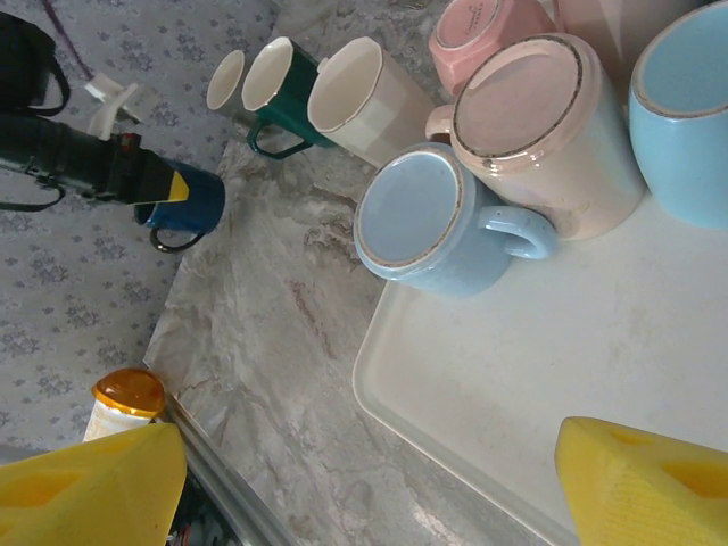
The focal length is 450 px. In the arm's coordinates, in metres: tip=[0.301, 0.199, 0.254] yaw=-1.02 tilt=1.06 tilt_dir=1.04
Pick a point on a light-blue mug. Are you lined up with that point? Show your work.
Light-blue mug: at (678, 96)
Spot straight below the gripper: (632, 461)
Offset right in the picture ~ 0.078 m
Offset up in the picture ~ 0.144 m
Picture right, in the arm's axes = (cos(yaw), sin(yaw)) = (cos(-1.02), sin(-1.02)) = (0.523, -0.852)
Picture up, in the arm's axes = (-sin(yaw), cos(yaw)) = (0.852, 0.523)
Move = offset right * picture right + offset up * picture up = 0.078 * (0.523, -0.852) + 0.144 * (0.852, 0.523) = (0.163, 0.009) m
New position = tip + move = (0.301, 0.199) + (0.163, 0.009) = (0.464, 0.208) m
Length of the move = sqrt(0.163**2 + 0.009**2) = 0.163 m
Lined up (within 0.02 m)? 0.163 >= 0.02, so no
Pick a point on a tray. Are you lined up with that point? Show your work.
Tray: at (607, 330)
Spot straight below the gripper: (632, 461)
Offset right in the picture ~ 0.005 m, ignoring height (the point only appears left of the landing spot because of the viewpoint)
Offset up in the picture ~ 0.077 m
Picture right, in the arm's axes = (cos(yaw), sin(yaw)) = (cos(-1.02), sin(-1.02)) = (0.523, -0.852)
Picture up, in the arm's axes = (-sin(yaw), cos(yaw)) = (0.852, 0.523)
Move = offset right * picture right + offset up * picture up = 0.005 * (0.523, -0.852) + 0.077 * (0.852, 0.523) = (0.068, 0.036) m
New position = tip + move = (0.301, 0.199) + (0.068, 0.036) = (0.369, 0.235) m
Length of the move = sqrt(0.068**2 + 0.036**2) = 0.077 m
Lined up (within 0.02 m)? 0.077 >= 0.02, so no
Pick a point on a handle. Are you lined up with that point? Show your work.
Handle: at (531, 236)
Spot straight below the gripper: (632, 461)
Offset right in the picture ~ -0.012 m
Offset up in the picture ~ 0.128 m
Picture right, in the arm's axes = (cos(yaw), sin(yaw)) = (cos(-1.02), sin(-1.02)) = (0.523, -0.852)
Picture up, in the arm's axes = (-sin(yaw), cos(yaw)) = (0.852, 0.523)
Move = offset right * picture right + offset up * picture up = -0.012 * (0.523, -0.852) + 0.128 * (0.852, 0.523) = (0.103, 0.077) m
New position = tip + move = (0.301, 0.199) + (0.103, 0.077) = (0.404, 0.276) m
Length of the move = sqrt(0.103**2 + 0.077**2) = 0.129 m
Lined up (within 0.02 m)? 0.129 >= 0.02, so no
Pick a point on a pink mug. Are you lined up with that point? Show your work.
Pink mug: at (473, 29)
Spot straight below the gripper: (632, 461)
Offset right in the picture ~ -0.003 m
Offset up in the picture ~ 0.251 m
Picture right, in the arm's axes = (cos(yaw), sin(yaw)) = (cos(-1.02), sin(-1.02)) = (0.523, -0.852)
Picture up, in the arm's axes = (-sin(yaw), cos(yaw)) = (0.852, 0.523)
Move = offset right * picture right + offset up * picture up = -0.003 * (0.523, -0.852) + 0.251 * (0.852, 0.523) = (0.212, 0.134) m
New position = tip + move = (0.301, 0.199) + (0.212, 0.134) = (0.513, 0.333) m
Length of the move = sqrt(0.212**2 + 0.134**2) = 0.251 m
Lined up (within 0.02 m)? 0.251 >= 0.02, so no
